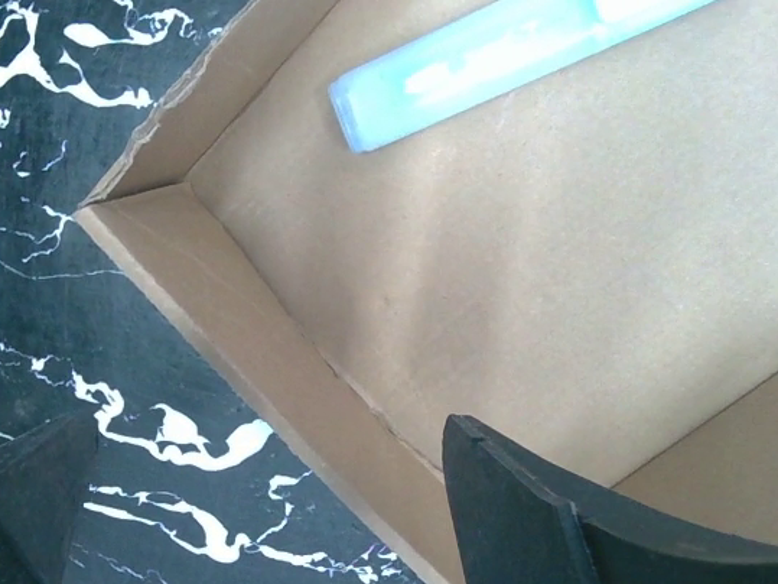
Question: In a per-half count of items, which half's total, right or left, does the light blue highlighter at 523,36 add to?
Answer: right

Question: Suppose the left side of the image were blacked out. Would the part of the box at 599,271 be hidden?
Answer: no

